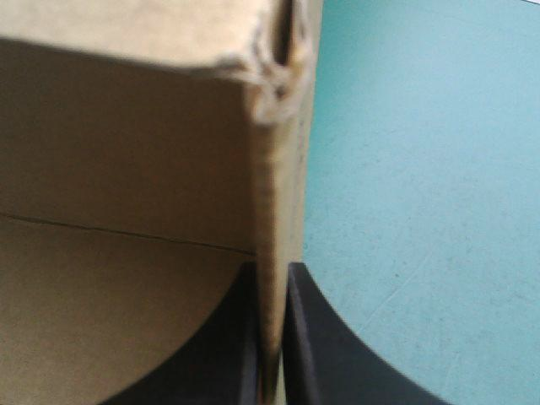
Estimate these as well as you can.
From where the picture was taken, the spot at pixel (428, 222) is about 10.3 inches away.
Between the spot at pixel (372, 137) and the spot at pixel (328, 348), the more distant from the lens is the spot at pixel (372, 137).
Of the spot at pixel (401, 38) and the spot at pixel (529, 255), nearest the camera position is the spot at pixel (529, 255).
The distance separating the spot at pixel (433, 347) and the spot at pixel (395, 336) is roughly 0.8 inches.
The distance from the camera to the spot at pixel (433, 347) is 8.7 inches.
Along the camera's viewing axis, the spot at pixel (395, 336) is 8.8 inches out.
